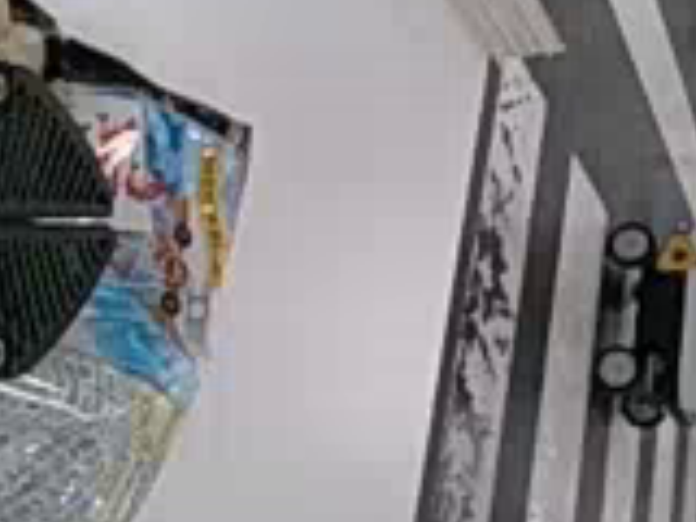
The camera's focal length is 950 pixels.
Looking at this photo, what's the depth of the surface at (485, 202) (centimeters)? Roughly 262.2 centimetres.
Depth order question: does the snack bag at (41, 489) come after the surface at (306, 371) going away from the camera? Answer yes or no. no
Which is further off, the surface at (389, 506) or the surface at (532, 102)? Probably the surface at (532, 102).
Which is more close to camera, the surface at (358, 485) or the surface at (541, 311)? The surface at (358, 485), it seems.
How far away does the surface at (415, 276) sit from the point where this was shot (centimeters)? The surface at (415, 276) sits about 51.3 centimetres away.
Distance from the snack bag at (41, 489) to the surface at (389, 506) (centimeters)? Best guess: 29.5 centimetres.
